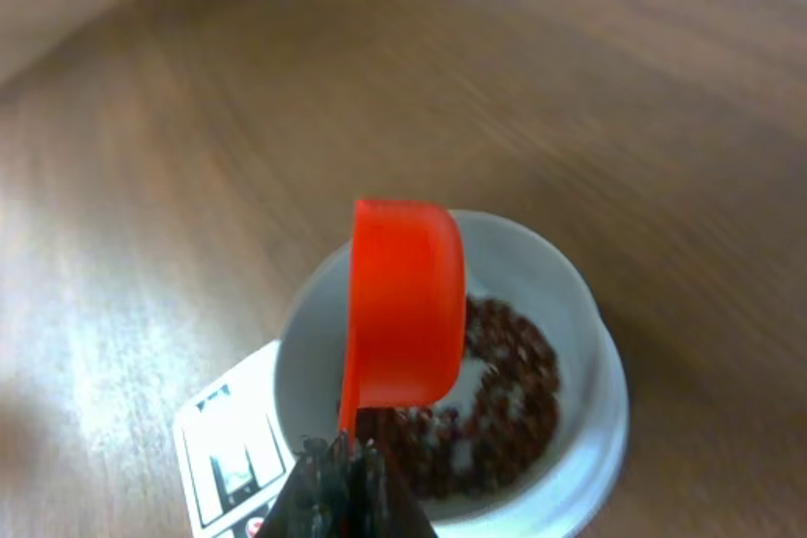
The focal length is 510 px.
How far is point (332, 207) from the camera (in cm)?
36.4
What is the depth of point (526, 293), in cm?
20.8
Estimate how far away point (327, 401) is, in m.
0.21
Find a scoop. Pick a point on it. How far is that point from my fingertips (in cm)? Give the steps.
Where the fingertips would meet: pixel (354, 467), depth: about 9.5 cm
Scoop: pixel (407, 266), depth: about 11.4 cm
Ahead = object depth - fingertip depth = 11.4 - 9.5 = 1.9 cm
Right of the fingertips: about 1.2 cm
Down from the fingertips: about -3.8 cm
Distance = sqrt(ahead^2 + right^2 + down^2) = sqrt(1.9^2 + 1.2^2 + (-3.8)^2) = 4.4 cm
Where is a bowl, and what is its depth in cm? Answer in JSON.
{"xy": [518, 268], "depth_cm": 20.3}
